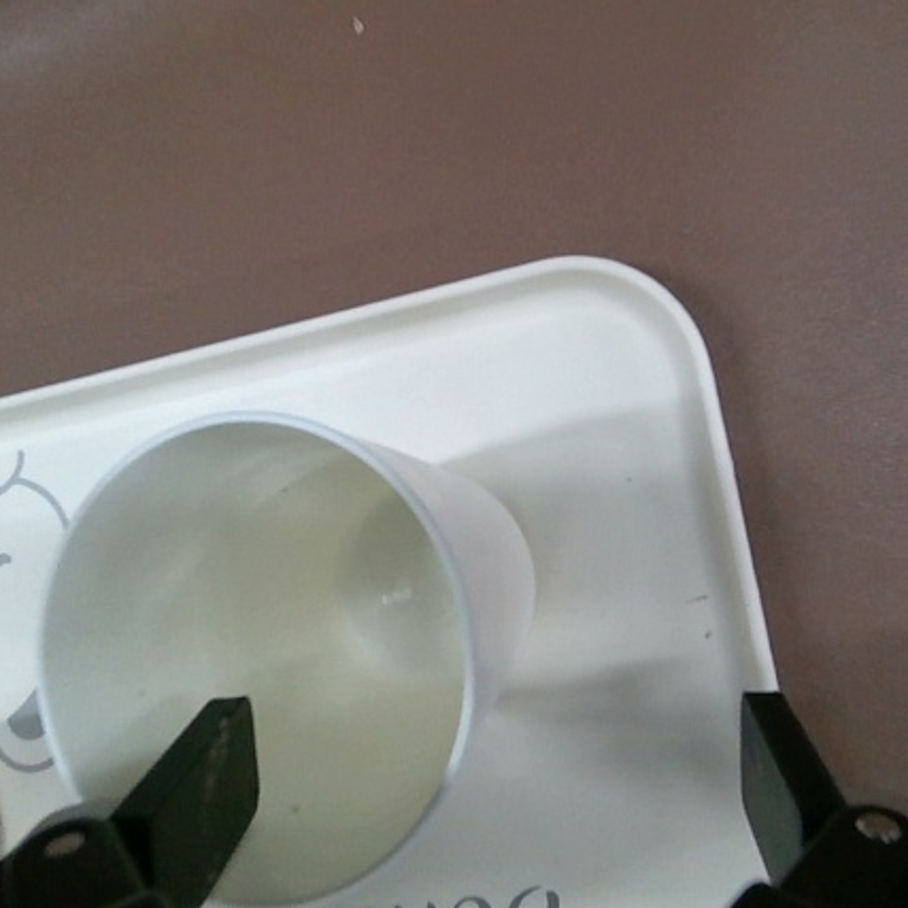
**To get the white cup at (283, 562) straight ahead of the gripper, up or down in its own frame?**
Up.

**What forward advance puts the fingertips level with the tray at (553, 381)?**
48 millimetres.

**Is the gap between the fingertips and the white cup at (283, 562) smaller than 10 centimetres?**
Yes.

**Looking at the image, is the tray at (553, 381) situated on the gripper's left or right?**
Right.

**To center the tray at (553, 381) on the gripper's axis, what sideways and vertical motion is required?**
Right 12 millimetres / up 61 millimetres.

